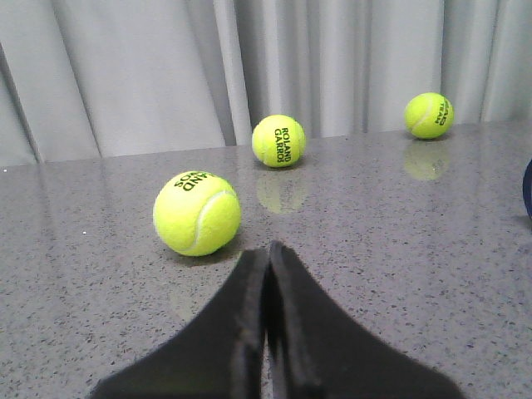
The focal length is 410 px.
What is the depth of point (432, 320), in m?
0.24
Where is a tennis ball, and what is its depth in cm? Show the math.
Position in the image: (196, 207)
Edges: (153, 213), (240, 213)
Size in the image = 240 − 153 = 87 px
Real size ≈ 6.8 cm
Depth = focal length × real size / size in the image = 410 × 6.8 / 87 = 32.0 cm
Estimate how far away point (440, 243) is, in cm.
32.2
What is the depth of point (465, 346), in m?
0.22
